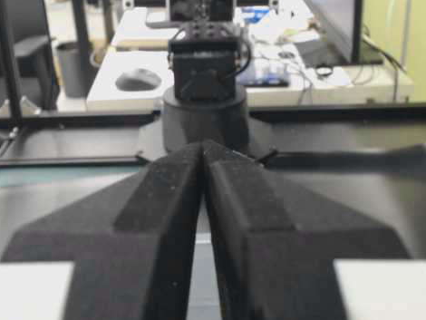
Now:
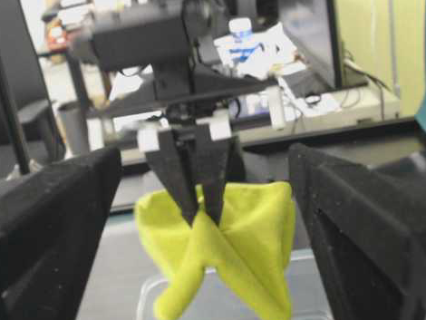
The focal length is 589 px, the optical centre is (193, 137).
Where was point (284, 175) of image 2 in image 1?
[286, 146]
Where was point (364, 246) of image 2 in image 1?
on the gripper
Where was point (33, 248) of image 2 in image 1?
on the gripper
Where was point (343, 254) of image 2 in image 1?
on the gripper
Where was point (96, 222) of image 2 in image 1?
on the gripper
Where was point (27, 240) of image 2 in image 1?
on the gripper
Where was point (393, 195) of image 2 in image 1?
on the gripper
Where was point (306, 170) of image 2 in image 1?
on the gripper
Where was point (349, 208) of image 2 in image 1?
on the gripper
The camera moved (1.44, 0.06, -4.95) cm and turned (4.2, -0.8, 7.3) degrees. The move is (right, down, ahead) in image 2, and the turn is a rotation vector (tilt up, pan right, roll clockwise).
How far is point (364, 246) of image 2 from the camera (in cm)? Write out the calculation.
Match in image 1: it moves with the camera, so can't triangulate
Depth: about 10.2 cm
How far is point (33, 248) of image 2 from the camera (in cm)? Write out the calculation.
Match in image 1: it moves with the camera, so can't triangulate
Depth: about 9.8 cm
